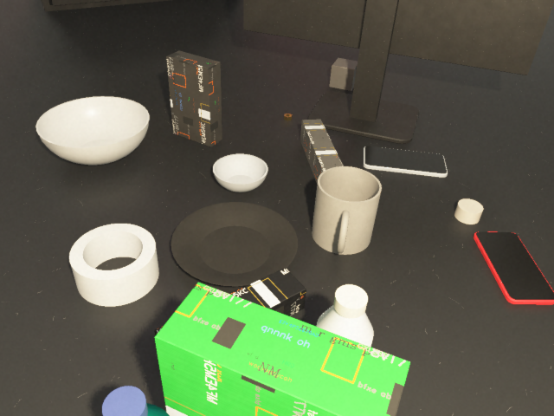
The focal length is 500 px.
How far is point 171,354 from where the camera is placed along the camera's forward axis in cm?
35.3

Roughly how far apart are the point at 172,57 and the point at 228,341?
26.39 inches

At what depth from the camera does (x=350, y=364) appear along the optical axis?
0.34 meters

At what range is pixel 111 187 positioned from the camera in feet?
2.75

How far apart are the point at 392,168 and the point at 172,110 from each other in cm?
43.1

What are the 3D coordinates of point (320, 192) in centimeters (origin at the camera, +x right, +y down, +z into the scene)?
(6.1, -2.1, 70.1)

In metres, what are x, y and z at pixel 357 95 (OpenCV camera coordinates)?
(0.165, -0.231, 1.028)

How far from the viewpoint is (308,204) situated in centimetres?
82.8

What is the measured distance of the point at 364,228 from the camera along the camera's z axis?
0.71 meters

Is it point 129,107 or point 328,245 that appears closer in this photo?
point 328,245

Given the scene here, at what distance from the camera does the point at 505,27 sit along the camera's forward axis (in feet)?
2.92

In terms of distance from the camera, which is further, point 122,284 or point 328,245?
point 328,245

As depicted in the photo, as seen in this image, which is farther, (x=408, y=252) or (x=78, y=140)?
(x=78, y=140)

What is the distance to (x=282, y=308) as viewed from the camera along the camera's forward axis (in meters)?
0.62

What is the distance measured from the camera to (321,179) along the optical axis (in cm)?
73.1

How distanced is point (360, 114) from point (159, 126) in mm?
418

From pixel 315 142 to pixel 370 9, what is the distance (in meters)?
0.27
